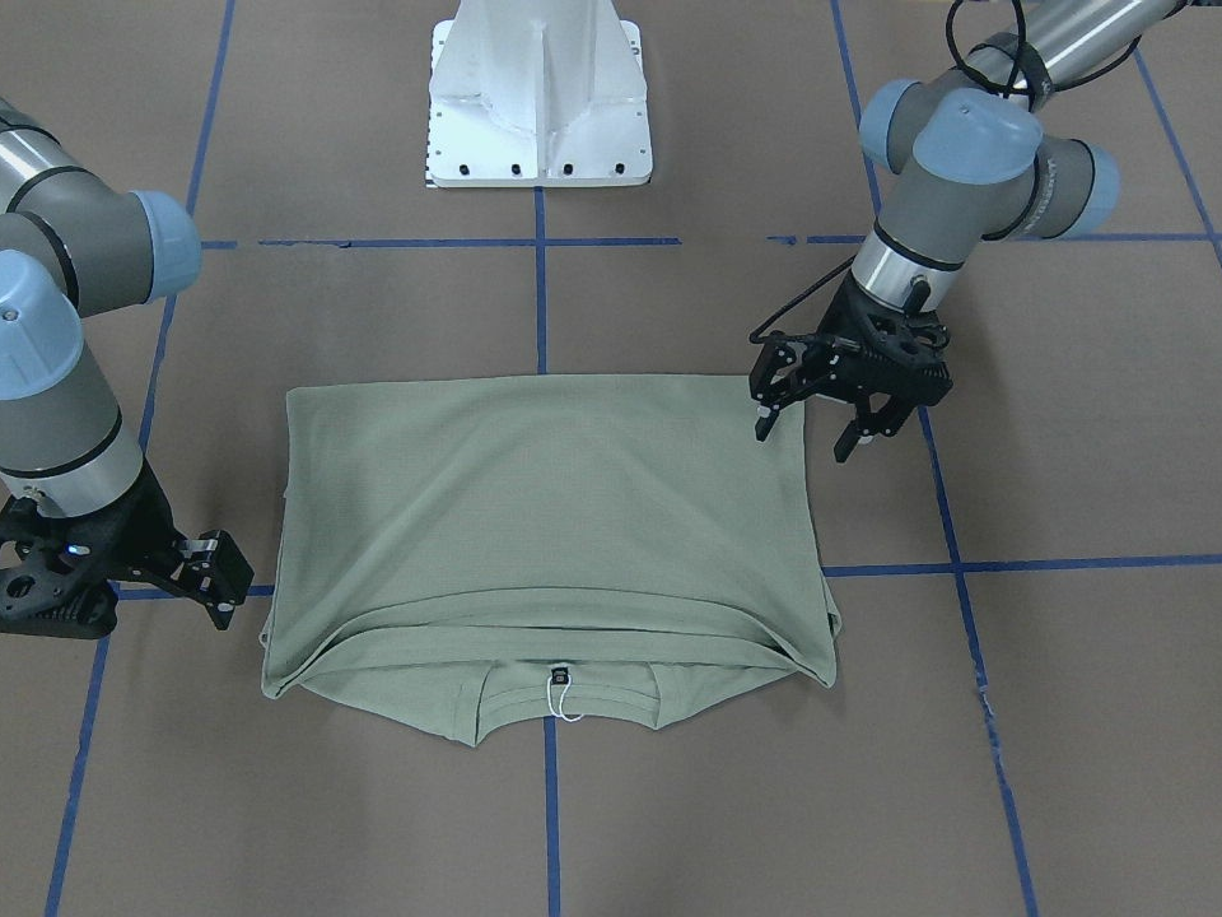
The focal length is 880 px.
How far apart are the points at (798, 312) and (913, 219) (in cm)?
33.2
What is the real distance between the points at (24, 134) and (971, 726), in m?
0.89
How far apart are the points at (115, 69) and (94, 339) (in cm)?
39.2
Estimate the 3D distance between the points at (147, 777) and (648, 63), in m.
0.96
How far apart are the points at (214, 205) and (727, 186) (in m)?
0.59
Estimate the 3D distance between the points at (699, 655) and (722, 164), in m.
0.60
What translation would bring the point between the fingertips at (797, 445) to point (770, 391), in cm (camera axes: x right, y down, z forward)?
-3.3, -4.7, -4.3
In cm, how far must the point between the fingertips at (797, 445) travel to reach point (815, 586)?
13.3
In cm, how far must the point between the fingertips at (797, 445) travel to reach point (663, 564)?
16.9
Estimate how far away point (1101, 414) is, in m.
0.94
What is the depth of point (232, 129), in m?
1.05
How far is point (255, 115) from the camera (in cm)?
106.1
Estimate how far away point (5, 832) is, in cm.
72.3
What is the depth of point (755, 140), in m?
1.07
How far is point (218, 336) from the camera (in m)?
0.93
